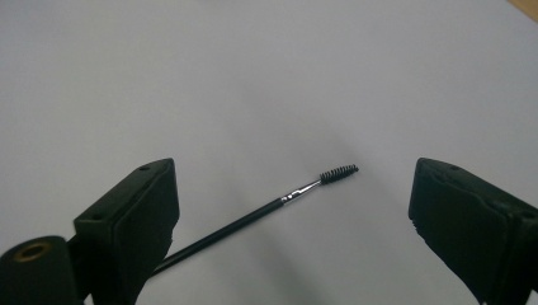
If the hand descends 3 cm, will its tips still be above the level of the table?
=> yep
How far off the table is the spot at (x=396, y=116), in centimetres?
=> 0.0 cm
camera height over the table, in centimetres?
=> 17.5 cm
